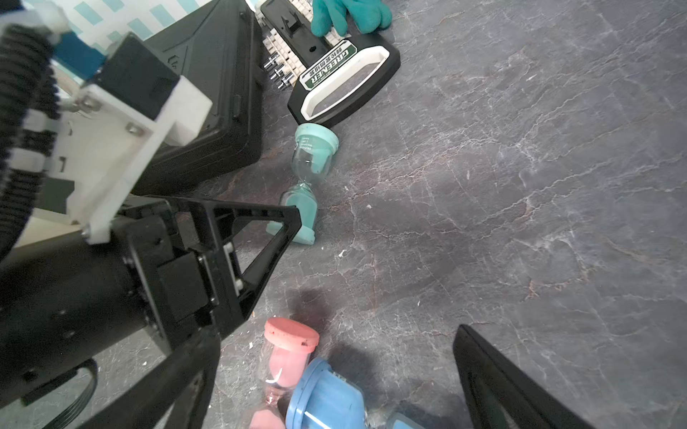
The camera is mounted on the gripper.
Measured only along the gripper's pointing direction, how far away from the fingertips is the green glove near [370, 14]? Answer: 272 millimeters
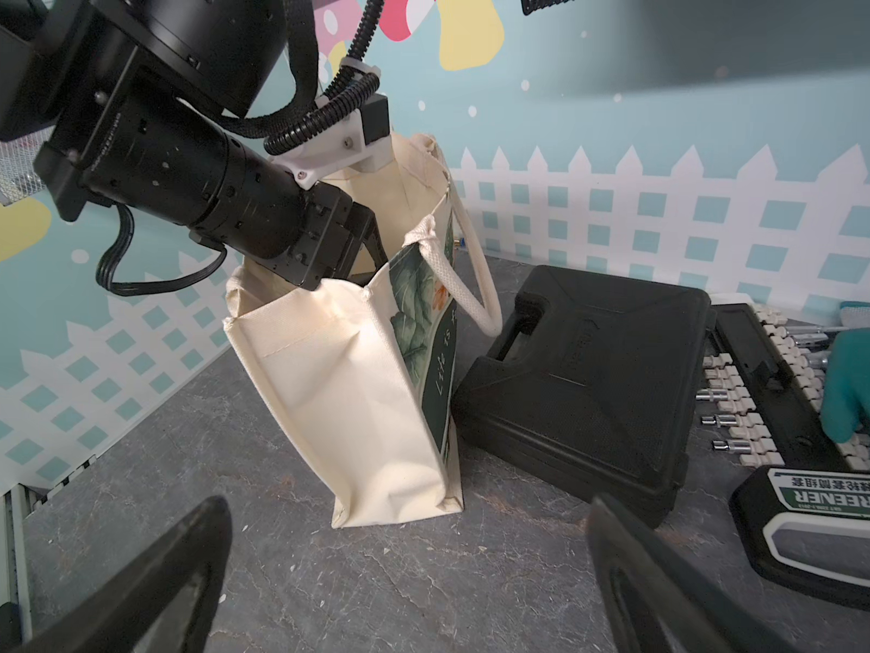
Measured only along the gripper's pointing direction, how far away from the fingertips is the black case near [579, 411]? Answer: 190 millimeters
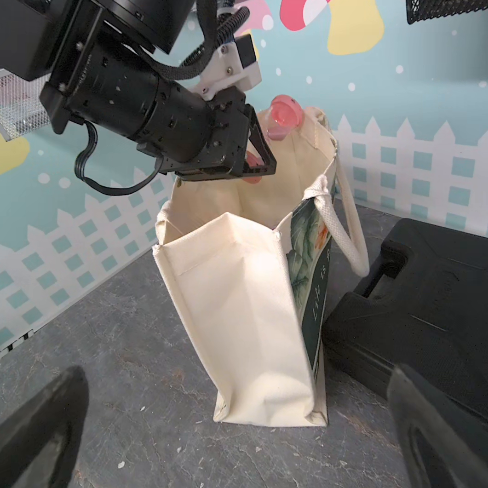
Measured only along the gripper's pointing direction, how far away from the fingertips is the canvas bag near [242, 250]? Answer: 157 millimeters
